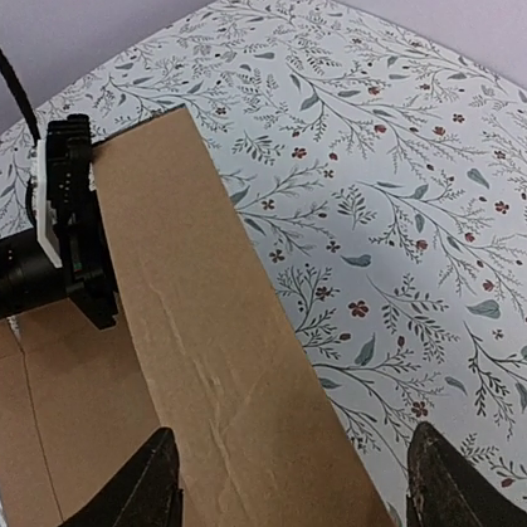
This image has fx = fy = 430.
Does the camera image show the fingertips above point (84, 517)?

Yes.

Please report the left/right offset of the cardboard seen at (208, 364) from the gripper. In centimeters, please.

Something like 2.8 centimeters to the left.

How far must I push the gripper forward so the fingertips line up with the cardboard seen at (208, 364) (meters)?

Around 0.047 meters to go.

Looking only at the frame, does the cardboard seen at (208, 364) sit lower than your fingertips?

No.

